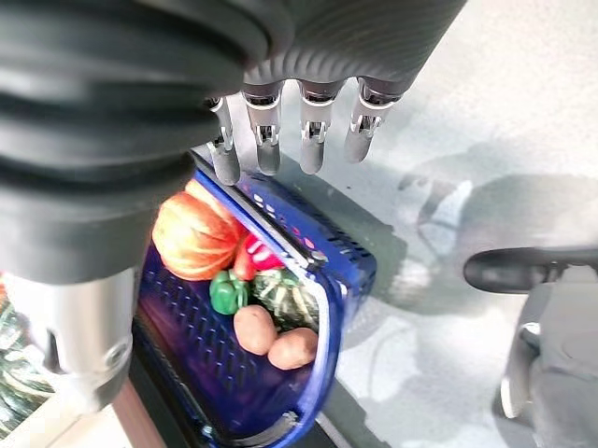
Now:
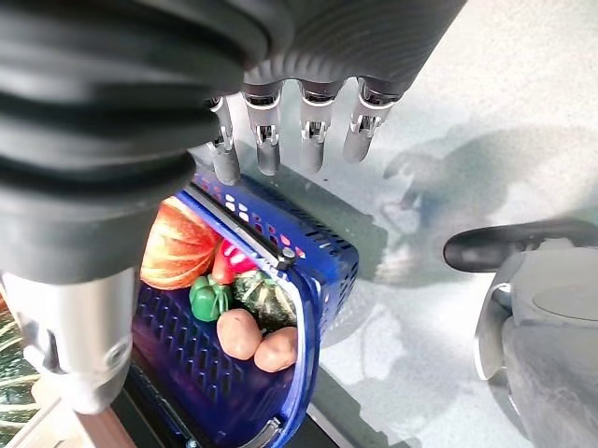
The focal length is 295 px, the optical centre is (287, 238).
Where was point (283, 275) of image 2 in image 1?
[311, 276]
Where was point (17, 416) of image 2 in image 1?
[44, 386]
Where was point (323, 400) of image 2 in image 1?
[330, 405]
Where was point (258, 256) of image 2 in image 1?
[287, 255]
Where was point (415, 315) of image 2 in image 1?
[429, 328]
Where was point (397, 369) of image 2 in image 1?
[406, 380]
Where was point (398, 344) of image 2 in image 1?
[410, 356]
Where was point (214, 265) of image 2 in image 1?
[236, 261]
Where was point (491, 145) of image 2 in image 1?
[519, 166]
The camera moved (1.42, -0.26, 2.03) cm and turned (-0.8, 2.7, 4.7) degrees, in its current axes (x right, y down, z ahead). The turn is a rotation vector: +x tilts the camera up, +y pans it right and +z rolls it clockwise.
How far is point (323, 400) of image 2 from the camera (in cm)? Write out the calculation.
In image 1: (330, 405)
Lens distortion: small
Corrected for the turn = (330, 405) rotated by (0.8, -2.7, -4.7) degrees = (329, 395)
Disparity in x = 329 - 323 = 6 px, too small to triangulate
Depth ≈ 75.1 cm
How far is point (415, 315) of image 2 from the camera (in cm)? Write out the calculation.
In image 1: (429, 328)
Lens distortion: small
Corrected for the turn = (429, 328) rotated by (0.8, -2.7, -4.7) degrees = (418, 311)
Disparity in y = 311 - 315 = -4 px, too small to triangulate
Depth ≈ 62.4 cm
